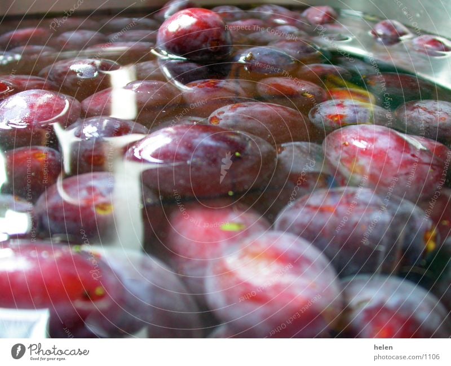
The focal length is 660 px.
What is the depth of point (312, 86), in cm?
24.9
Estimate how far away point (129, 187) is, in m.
0.196
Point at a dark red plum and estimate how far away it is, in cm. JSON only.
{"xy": [360, 229], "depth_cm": 18.5}
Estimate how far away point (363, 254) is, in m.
0.186
